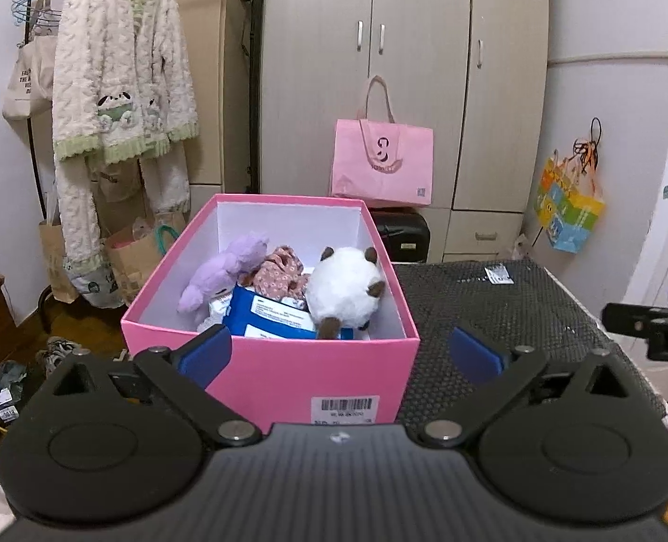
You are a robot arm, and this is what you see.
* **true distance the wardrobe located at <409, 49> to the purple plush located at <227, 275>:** 41 inches
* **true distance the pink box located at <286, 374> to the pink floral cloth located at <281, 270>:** 7 inches
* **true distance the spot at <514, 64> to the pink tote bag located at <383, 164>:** 26 inches
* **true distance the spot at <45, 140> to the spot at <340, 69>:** 48 inches
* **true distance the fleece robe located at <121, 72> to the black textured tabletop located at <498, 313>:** 41 inches
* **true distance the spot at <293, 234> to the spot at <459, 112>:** 36 inches
